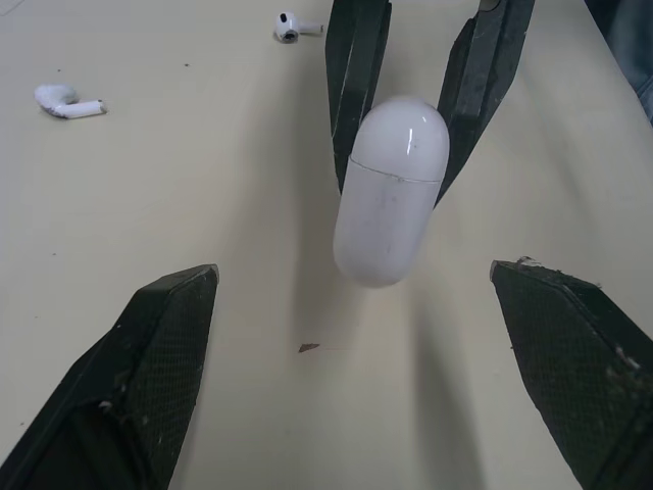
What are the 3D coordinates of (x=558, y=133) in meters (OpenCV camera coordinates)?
(0.119, -0.058, 0.203)

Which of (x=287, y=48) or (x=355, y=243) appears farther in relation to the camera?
(x=287, y=48)

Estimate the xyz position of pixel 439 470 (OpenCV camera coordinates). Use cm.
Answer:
(3.1, 6.3, 11.2)

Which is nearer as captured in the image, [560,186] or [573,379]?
[573,379]

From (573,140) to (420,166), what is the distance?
16.7 centimetres

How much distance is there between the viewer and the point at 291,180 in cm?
17.4

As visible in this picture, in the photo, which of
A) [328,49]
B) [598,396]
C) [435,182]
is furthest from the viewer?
[328,49]

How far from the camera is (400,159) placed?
0.078 meters

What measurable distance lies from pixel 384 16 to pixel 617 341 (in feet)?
0.306

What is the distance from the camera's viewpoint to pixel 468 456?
11.3cm

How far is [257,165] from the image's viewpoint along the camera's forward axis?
17.8 centimetres

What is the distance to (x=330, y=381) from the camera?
0.411 feet

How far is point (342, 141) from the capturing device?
10.3 centimetres

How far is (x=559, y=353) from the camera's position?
0.239ft

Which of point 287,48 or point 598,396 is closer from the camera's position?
point 598,396

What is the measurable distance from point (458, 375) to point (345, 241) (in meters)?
0.068

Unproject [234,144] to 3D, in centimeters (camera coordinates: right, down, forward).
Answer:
(-4.4, -4.7, 18.6)

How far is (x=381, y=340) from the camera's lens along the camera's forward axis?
0.134 m

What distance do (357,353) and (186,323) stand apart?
6.7 cm

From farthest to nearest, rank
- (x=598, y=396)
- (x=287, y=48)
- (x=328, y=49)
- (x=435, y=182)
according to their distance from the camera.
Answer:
(x=287, y=48), (x=328, y=49), (x=435, y=182), (x=598, y=396)

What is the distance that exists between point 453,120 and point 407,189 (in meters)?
0.033

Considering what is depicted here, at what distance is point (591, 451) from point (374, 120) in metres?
0.072

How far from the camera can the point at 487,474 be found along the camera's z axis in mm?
111
